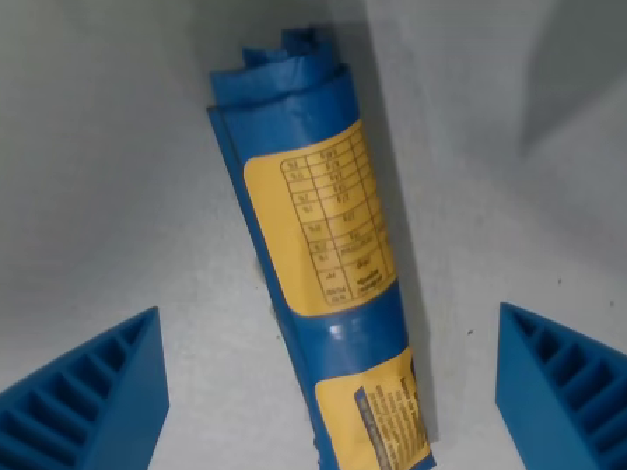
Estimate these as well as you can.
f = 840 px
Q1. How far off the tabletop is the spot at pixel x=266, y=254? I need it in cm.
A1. Its height is 2.0 cm.

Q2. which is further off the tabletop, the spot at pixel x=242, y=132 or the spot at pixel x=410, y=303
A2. It's the spot at pixel x=242, y=132.

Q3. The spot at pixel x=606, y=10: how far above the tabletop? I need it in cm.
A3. Its height is 0.0 cm.

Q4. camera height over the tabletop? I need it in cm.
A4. The camera is at 24.4 cm.

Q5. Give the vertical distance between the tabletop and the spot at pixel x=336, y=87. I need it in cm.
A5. It's 2.5 cm up.

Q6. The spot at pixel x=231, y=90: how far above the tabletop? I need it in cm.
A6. Its height is 2.0 cm.

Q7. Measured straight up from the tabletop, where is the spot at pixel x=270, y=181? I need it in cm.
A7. Its height is 2.4 cm.

